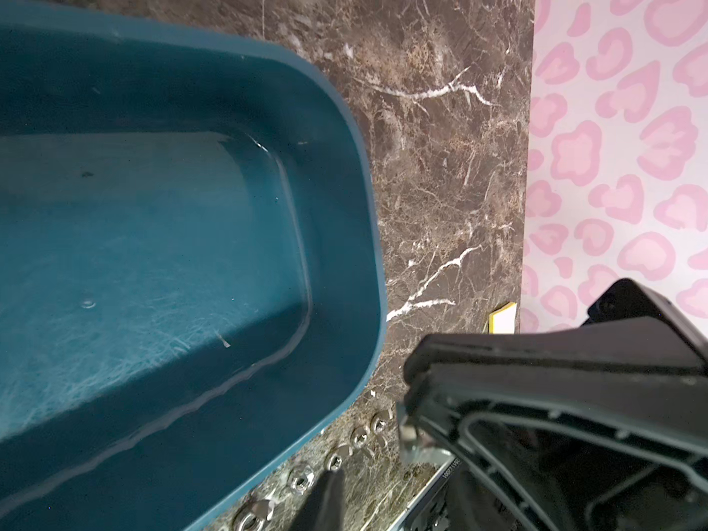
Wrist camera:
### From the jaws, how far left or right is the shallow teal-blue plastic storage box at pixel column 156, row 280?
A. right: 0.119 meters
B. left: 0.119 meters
B. left: 0.119 meters

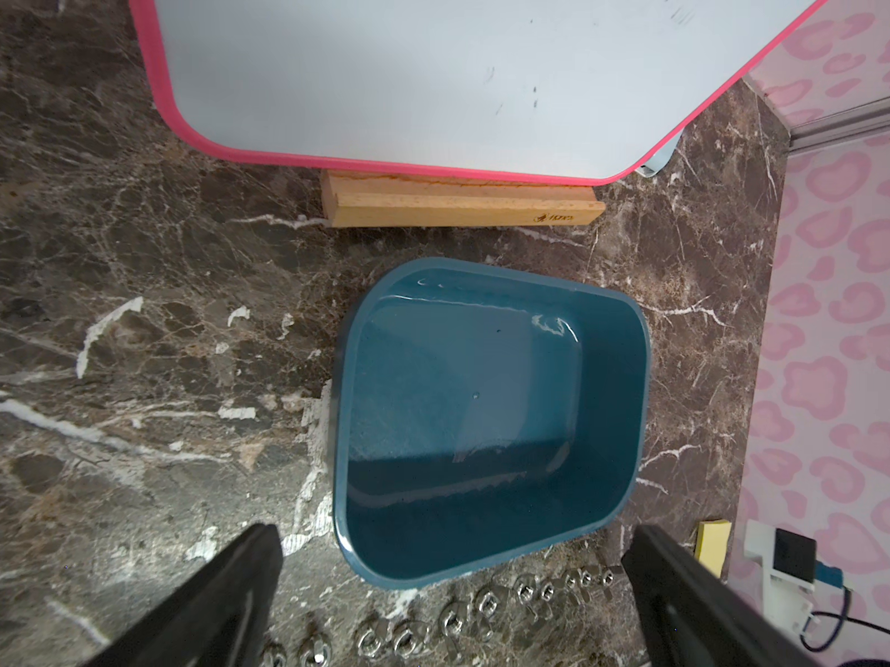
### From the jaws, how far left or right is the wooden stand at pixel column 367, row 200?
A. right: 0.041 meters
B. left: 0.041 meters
B. left: 0.041 meters

